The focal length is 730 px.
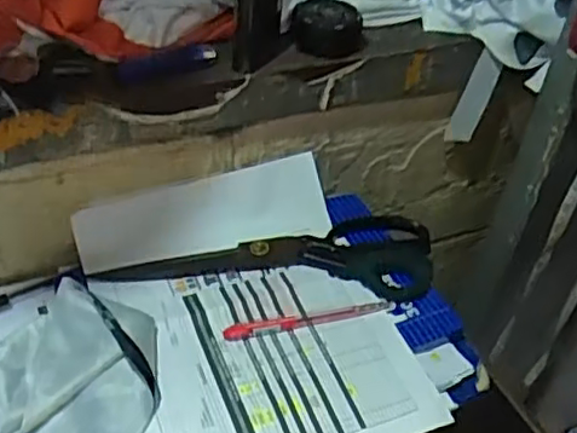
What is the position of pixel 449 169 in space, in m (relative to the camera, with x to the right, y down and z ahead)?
(0.168, -0.049, 0.769)

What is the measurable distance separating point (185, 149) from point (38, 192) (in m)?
0.120

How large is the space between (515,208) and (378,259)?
8.09 inches

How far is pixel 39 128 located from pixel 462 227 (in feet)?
1.652

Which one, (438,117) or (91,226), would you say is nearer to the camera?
(91,226)

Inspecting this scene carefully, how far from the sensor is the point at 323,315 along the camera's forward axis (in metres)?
0.589

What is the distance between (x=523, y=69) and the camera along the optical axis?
0.685 meters

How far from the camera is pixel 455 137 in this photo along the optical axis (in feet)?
2.358

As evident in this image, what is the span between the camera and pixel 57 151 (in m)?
0.541

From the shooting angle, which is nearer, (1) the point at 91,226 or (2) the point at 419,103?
(1) the point at 91,226

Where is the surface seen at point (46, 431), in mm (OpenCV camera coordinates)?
(-166, 147, 499)

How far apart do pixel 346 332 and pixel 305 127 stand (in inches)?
7.11

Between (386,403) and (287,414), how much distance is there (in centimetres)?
7.5

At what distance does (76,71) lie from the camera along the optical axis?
1.776 ft

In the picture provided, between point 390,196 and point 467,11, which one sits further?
point 390,196

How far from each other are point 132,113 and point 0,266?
0.587 feet

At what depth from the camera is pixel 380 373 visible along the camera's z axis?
1.823 ft

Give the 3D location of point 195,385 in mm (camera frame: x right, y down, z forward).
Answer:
(-67, 121, 523)

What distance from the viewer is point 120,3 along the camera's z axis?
561 mm

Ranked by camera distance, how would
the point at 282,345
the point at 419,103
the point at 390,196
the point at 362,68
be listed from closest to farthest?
1. the point at 282,345
2. the point at 362,68
3. the point at 419,103
4. the point at 390,196

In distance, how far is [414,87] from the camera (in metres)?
0.657

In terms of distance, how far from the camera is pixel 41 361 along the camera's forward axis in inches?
20.41

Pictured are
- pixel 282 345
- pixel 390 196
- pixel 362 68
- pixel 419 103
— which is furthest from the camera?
pixel 390 196
